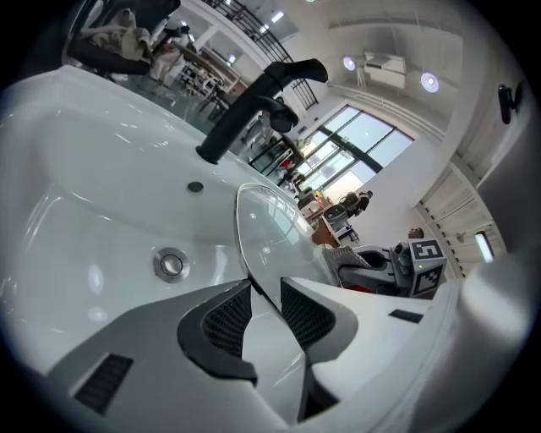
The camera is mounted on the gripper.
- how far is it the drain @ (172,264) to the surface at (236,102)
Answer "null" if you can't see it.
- 0.252m
